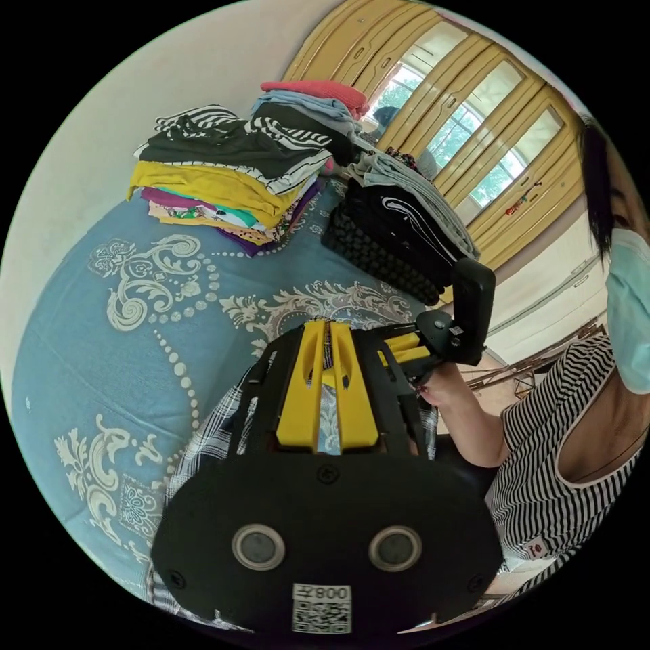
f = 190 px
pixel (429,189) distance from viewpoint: 390 mm
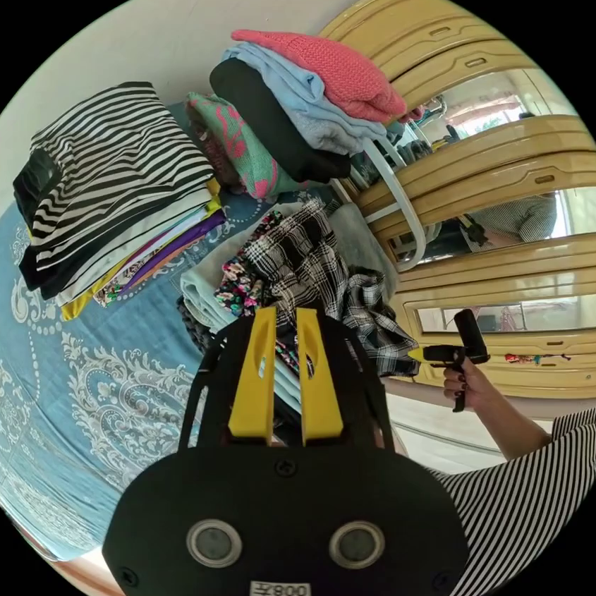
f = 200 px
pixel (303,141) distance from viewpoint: 403 mm
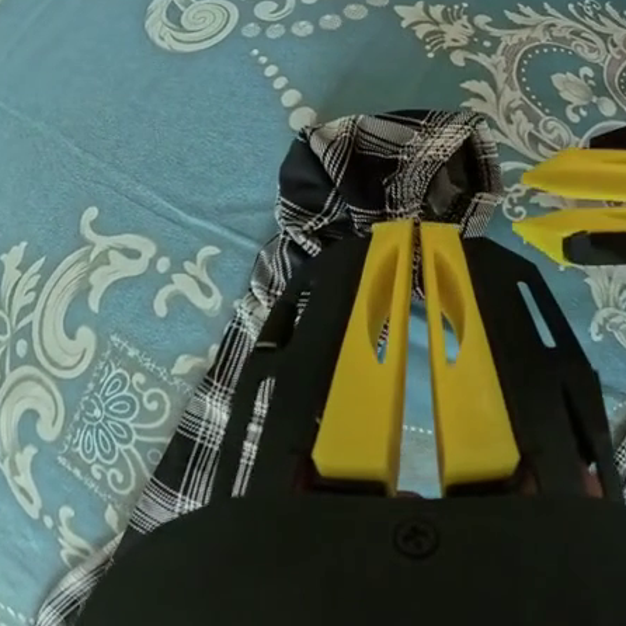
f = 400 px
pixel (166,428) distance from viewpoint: 323 mm
